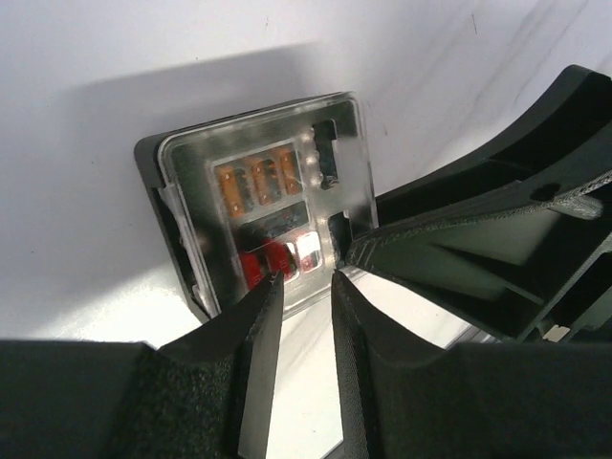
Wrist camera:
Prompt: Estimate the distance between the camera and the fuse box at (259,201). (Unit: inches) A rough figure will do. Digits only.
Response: 5

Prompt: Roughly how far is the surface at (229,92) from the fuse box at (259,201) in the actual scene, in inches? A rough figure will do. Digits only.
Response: 2

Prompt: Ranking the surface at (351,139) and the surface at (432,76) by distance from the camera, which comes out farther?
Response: surface at (432,76)

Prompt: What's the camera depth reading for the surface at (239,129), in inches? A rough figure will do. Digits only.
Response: 5

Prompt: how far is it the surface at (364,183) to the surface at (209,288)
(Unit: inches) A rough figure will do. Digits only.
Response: 3

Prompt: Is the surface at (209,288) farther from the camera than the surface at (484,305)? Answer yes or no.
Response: No

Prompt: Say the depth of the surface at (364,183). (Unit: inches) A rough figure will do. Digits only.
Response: 6

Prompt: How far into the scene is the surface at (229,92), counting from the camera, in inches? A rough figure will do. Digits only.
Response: 6

